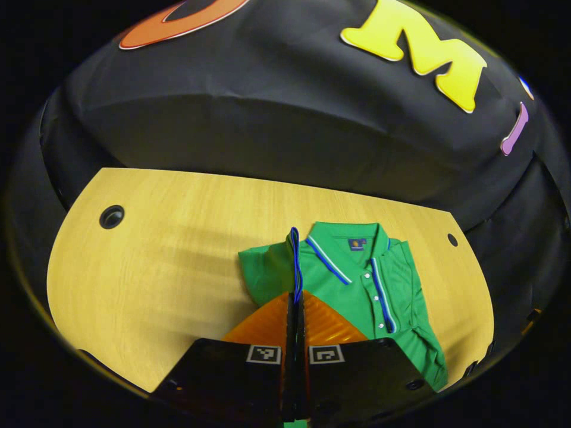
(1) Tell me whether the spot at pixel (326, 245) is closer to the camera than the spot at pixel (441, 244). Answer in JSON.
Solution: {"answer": true}
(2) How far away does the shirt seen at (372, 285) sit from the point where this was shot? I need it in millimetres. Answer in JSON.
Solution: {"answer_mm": 252}
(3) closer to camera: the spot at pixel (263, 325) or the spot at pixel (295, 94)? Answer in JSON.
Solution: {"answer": "spot at pixel (263, 325)"}
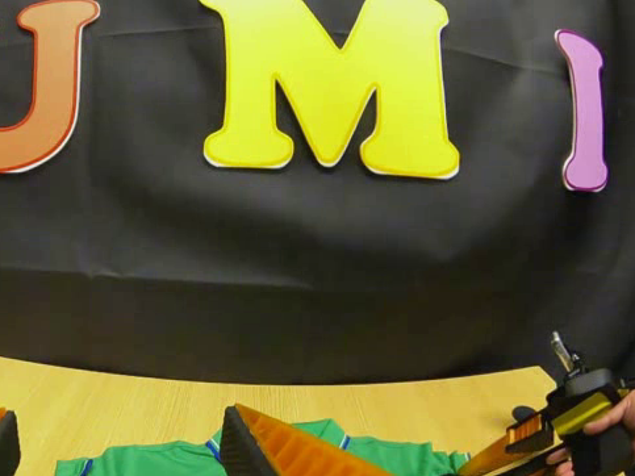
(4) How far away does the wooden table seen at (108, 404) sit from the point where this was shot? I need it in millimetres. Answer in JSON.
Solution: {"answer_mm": 448}
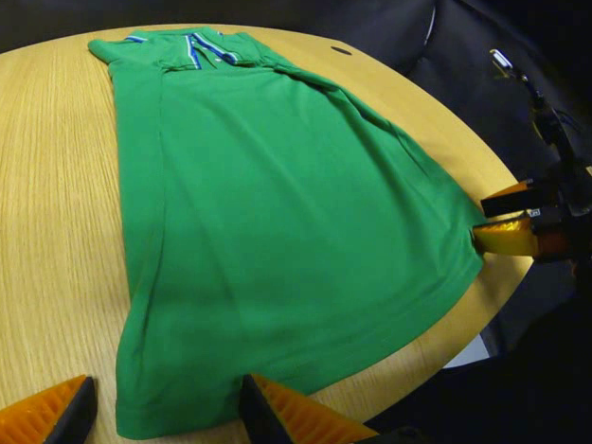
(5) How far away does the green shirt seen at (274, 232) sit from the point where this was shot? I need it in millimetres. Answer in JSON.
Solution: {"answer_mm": 188}
